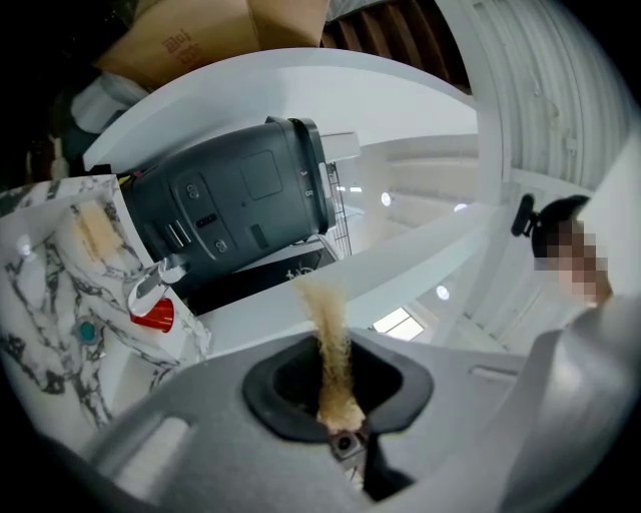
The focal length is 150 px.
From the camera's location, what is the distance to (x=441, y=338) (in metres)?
2.035

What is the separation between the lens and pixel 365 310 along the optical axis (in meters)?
0.542

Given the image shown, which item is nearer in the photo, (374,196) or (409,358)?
(409,358)

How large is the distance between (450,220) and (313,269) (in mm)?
944

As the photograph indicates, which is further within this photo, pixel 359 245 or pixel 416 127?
pixel 359 245

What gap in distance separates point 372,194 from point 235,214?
6093 millimetres

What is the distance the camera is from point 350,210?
6062 mm

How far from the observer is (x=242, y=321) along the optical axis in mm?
499

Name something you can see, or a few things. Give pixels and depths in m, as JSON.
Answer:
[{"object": "sponge", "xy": [330, 341], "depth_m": 0.091}, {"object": "dark grey bin", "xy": [240, 195], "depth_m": 0.502}]

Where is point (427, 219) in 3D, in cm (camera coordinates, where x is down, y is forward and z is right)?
(-129.5, 491.9, 368.3)

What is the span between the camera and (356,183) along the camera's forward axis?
5.548 m

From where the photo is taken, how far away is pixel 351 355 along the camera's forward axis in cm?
9.0

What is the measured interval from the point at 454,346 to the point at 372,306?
2625 millimetres

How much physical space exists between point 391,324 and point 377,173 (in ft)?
19.382

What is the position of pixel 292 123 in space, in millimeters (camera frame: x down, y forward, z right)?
(-519, 479, -135)

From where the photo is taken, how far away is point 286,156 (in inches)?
19.95

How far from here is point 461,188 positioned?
357.5 cm

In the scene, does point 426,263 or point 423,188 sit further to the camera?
point 423,188
